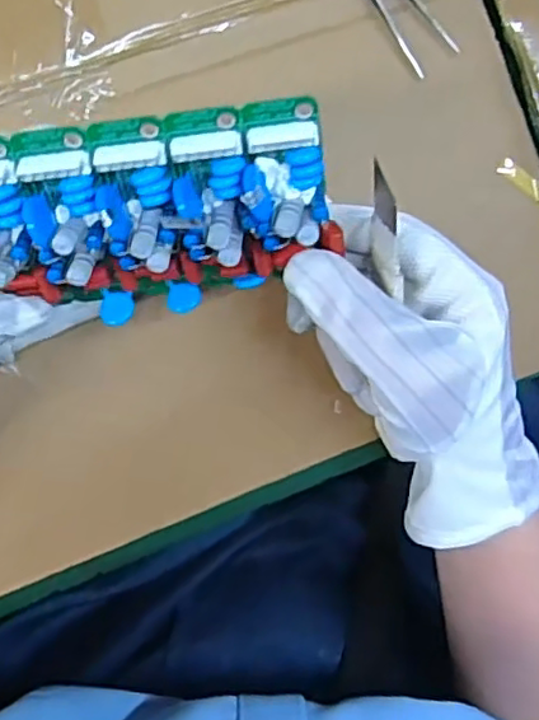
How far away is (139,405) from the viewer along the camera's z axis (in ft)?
1.079

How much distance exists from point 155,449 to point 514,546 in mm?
157

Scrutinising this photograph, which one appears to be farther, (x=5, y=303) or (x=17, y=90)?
(x=17, y=90)

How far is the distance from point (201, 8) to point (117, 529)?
23.4cm

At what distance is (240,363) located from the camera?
1.094 feet

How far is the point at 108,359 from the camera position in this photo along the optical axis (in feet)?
1.062

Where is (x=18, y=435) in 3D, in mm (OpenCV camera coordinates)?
(-106, 30, 323)

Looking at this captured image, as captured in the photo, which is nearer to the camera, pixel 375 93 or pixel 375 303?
pixel 375 303

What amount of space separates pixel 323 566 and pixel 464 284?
0.793 feet

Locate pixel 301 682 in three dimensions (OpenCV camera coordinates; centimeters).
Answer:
(1.7, 16.4, 41.0)

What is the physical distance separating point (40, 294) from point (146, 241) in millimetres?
55

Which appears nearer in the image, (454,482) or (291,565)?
(454,482)

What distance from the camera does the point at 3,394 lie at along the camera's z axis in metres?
0.320

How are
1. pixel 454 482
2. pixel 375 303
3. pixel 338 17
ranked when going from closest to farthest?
pixel 375 303 < pixel 454 482 < pixel 338 17

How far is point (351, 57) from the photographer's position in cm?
32.6

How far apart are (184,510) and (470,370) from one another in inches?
5.62

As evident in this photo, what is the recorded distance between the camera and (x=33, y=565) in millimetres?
331

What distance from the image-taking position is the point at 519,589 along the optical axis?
323 mm

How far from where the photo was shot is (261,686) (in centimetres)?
41.0

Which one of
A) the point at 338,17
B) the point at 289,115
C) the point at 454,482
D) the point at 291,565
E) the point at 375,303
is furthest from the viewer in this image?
the point at 291,565

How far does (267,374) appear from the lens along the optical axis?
33.6 centimetres

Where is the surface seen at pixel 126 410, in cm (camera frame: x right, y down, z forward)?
(-6.2, 2.0, 32.9)

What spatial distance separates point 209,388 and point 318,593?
17.2cm
